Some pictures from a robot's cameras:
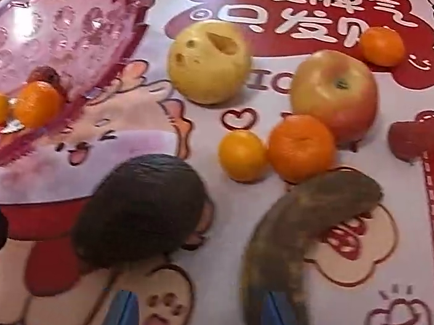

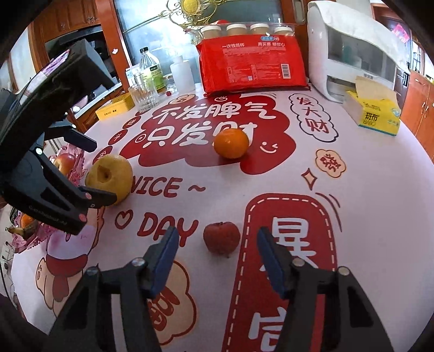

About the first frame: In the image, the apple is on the right.
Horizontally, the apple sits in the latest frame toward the left.
